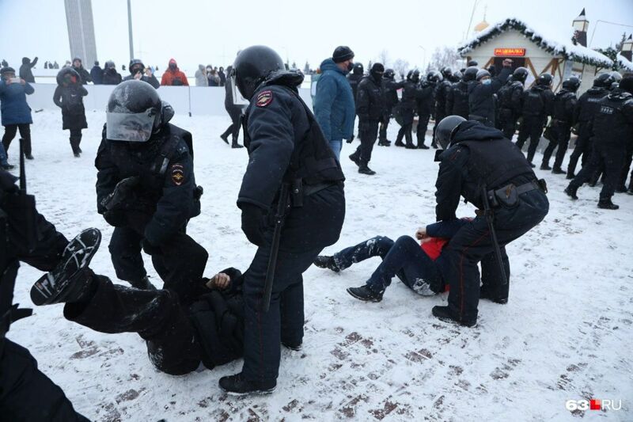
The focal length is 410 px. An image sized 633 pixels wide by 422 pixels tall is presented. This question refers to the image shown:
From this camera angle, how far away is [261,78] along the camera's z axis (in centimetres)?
229

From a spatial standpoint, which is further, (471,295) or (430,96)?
(430,96)

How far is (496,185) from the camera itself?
2.96m

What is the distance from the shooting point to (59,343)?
9.01 feet

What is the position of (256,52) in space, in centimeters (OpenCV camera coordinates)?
(-34, -89, 230)

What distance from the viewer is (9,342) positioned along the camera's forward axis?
1.49 metres

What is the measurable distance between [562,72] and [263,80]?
18121 mm

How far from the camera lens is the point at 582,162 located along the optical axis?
316 inches

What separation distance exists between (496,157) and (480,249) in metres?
0.69

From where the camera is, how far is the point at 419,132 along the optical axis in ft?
35.9

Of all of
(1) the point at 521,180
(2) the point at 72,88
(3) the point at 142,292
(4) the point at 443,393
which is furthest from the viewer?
(2) the point at 72,88

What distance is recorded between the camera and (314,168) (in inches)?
86.0

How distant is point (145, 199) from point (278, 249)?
1.16m

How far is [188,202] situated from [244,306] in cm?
77

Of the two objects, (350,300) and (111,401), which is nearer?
(111,401)

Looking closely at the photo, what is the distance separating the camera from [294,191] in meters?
2.15

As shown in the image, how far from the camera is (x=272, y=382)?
2367 millimetres

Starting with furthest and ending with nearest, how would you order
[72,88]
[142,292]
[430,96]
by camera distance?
[430,96] > [72,88] > [142,292]

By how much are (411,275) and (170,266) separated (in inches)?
74.7

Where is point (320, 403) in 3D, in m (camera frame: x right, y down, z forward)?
(0.02, 1.10, 2.34)

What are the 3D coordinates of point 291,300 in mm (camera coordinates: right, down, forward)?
(-163, 583, 2660)

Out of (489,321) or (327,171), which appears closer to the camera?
(327,171)

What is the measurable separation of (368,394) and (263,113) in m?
1.72
